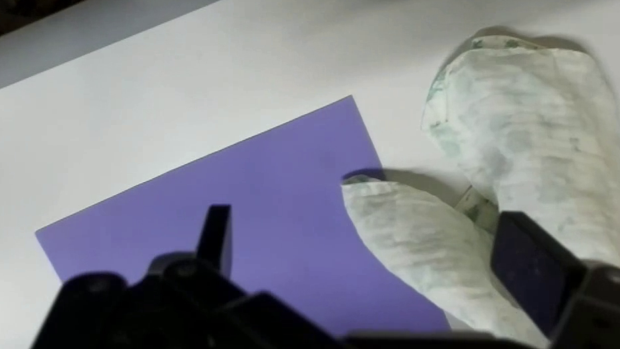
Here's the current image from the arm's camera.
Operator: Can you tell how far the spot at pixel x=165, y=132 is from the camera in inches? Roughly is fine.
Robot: ~13 inches.
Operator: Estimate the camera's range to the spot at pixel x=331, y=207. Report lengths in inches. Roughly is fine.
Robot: ~14 inches.
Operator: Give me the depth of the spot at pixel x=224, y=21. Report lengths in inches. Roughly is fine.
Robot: ~13 inches.
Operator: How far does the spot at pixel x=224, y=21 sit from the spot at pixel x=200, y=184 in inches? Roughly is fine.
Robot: ~4 inches.
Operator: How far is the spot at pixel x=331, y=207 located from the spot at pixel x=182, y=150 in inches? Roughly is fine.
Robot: ~4 inches.
